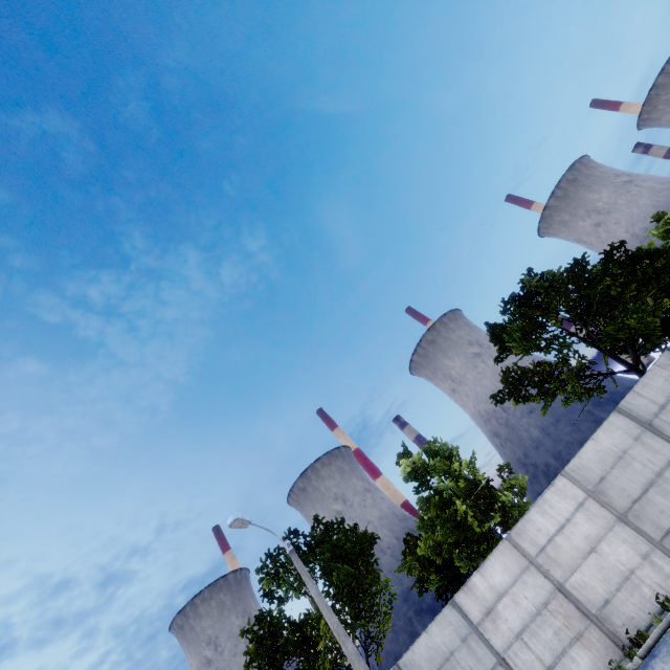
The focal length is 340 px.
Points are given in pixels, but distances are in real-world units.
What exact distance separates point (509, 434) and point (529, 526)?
253 feet

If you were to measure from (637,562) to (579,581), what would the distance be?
171 centimetres

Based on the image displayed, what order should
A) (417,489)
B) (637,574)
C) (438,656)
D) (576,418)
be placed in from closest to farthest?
(637,574)
(438,656)
(417,489)
(576,418)

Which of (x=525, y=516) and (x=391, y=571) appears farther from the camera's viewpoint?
(x=391, y=571)

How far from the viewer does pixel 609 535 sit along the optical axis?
1045 cm

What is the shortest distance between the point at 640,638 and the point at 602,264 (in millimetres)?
14165

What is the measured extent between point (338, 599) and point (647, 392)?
16.5 metres

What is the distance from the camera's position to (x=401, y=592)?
2793 inches

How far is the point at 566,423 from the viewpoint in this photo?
226 feet

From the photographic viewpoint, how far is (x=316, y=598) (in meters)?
12.0

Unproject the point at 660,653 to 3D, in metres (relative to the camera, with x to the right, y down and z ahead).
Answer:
(8.10, 7.94, 8.34)

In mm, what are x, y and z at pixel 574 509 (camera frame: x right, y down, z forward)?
(7883, 5744, 11039)

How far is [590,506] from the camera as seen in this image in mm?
10891

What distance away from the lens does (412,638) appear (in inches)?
2547

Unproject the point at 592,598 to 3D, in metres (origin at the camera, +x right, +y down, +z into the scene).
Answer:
(7.73, 7.92, 10.08)

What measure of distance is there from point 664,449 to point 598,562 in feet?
13.6

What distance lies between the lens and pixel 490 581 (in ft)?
36.8

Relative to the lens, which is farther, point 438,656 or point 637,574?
point 438,656

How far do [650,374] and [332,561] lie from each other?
16328 mm

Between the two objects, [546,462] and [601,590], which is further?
[546,462]

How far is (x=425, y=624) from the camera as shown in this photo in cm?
6500

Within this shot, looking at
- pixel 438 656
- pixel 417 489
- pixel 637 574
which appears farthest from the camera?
pixel 417 489

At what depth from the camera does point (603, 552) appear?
34.0 feet
